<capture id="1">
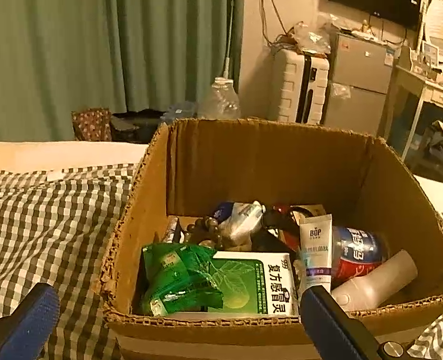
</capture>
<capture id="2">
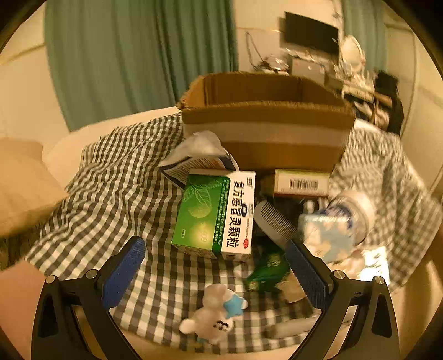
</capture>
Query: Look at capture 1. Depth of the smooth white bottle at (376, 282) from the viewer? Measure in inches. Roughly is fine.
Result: 9
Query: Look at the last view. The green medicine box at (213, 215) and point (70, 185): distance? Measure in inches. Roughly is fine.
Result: 13
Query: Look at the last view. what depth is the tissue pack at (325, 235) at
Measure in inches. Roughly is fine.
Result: 6
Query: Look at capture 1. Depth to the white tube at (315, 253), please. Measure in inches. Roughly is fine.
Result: 10
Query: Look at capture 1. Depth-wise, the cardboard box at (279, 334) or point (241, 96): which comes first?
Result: cardboard box at (279, 334)
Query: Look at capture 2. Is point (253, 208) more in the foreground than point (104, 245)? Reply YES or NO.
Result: YES.
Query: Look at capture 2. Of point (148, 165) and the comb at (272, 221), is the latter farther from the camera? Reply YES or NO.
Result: NO.
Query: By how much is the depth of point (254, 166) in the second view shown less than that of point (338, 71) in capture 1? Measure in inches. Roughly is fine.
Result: 49
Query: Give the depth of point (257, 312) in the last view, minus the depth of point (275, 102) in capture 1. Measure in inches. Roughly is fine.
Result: -63
